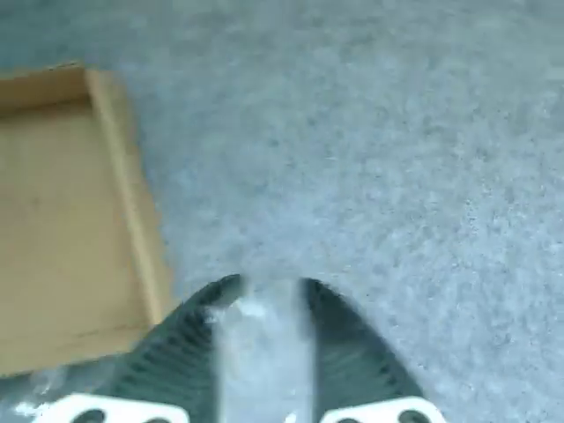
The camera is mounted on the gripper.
Q: depth of pixel column 486, row 30
Roughly is fine. Tell me briefly.
A: Close to 26 cm.
Q: depth from camera for pixel column 323, row 77
Roughly is fine. Tell me briefly.
A: Around 26 cm.
Q: the depth at pixel column 201, row 13? Roughly is fine. Tell me briefly.
A: It's about 25 cm away.
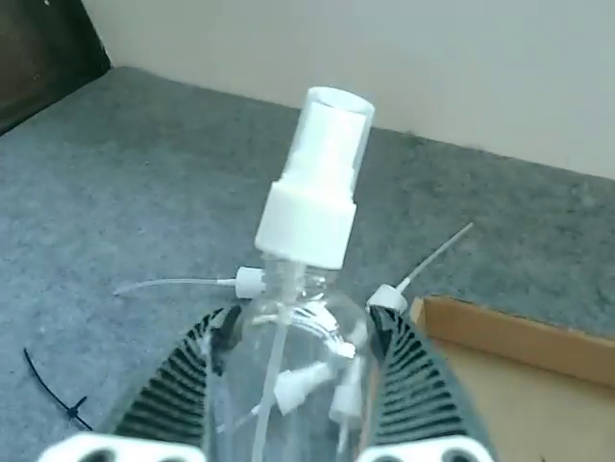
Q: depth of pixel column 579, row 205
Roughly is fine. Tell me briefly.
A: Close to 34 cm.
Q: depth from camera for pixel column 406, row 88
Roughly is fine. Tell me briefly.
A: Around 39 cm.
Q: the depth at pixel column 495, row 134? Roughly is fine. Tell me briefly.
A: It's about 38 cm away.
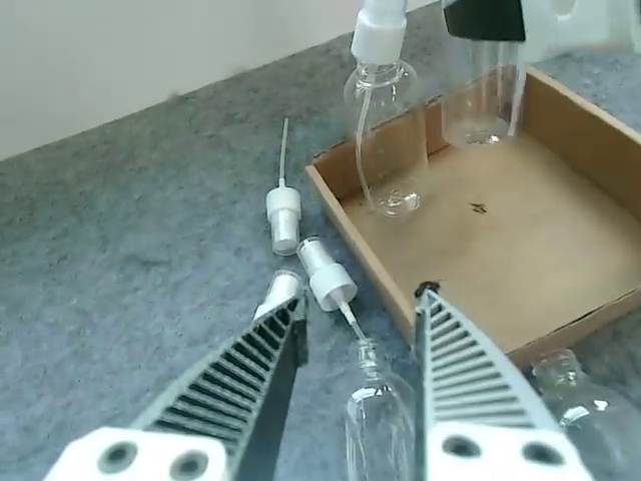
Q: depth of pixel column 355, row 115
Roughly is fine. Tell me briefly.
A: Close to 23 cm.
Q: depth from camera for pixel column 290, row 63
Roughly is fine. Tell me briefly.
A: Around 42 cm.
Q: the depth at pixel column 37, row 368? Roughly is fine. Tell me briefly.
A: It's about 28 cm away.
